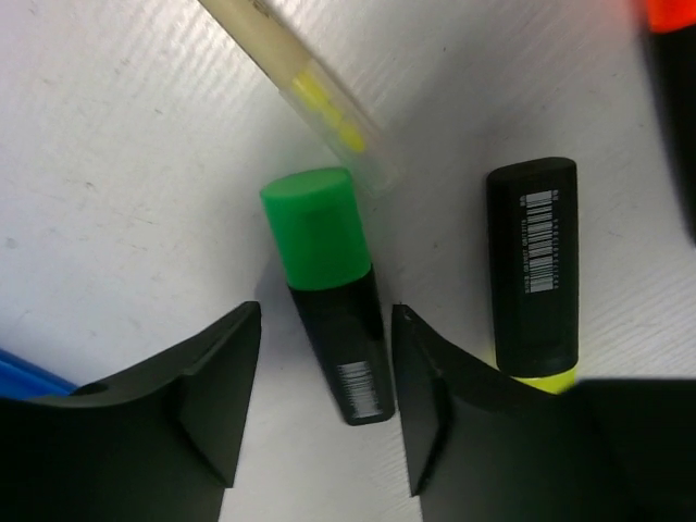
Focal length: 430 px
<question>How far from the camera would you say the green highlighter seen at (327, 278) is in centimeters?</question>
<answer>12.8 cm</answer>
<question>Looking at this photo, what's the depth of the spot at pixel (558, 309) in centimeters?</question>
<answer>13.3 cm</answer>
<question>Looking at this photo, what's the depth of the spot at pixel (422, 387) in centimeters?</question>
<answer>8.8 cm</answer>
<question>Depth reading at the spot at pixel (522, 166) in centimeters?</question>
<answer>11.9 cm</answer>
<question>Please tell me the depth of the spot at pixel (350, 491) as seen from the camera. In centimeters, please.</question>
<answer>22.0 cm</answer>
<question>Please determine how far apart the green highlighter seen at (327, 278) and the spot at pixel (350, 491) are. In centimeters, please.</question>
<answer>14.6 cm</answer>
<question>Estimate depth: the spot at pixel (281, 263). In centimeters, please.</question>
<answer>14.5 cm</answer>
